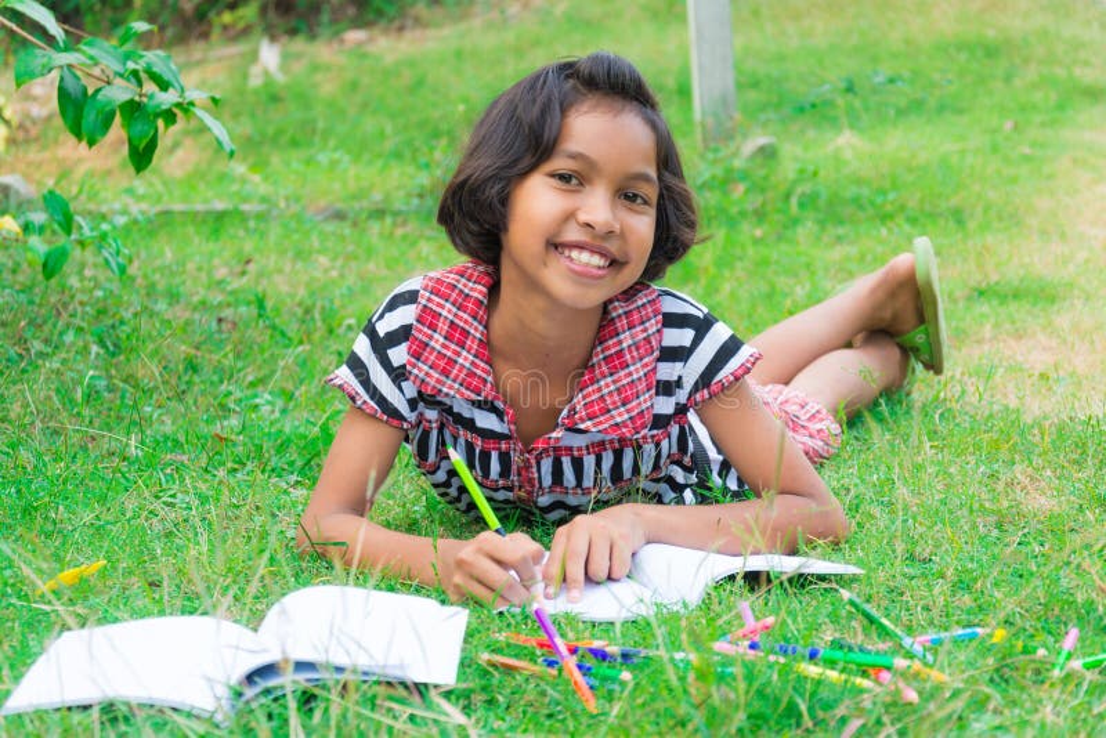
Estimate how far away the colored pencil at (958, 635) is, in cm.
168.1
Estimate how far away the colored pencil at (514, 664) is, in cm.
165.1
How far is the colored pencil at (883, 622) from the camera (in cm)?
169.2
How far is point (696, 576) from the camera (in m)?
1.797
